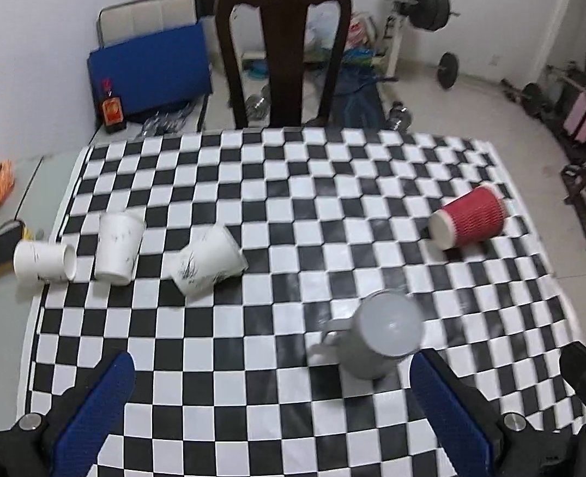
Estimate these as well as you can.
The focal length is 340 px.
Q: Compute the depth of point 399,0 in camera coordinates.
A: Approx. 156 cm
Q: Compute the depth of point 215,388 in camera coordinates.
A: Approx. 38 cm
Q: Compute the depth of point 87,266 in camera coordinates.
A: Approx. 45 cm
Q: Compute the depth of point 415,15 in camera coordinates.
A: Approx. 162 cm
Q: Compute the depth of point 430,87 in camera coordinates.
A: Approx. 225 cm
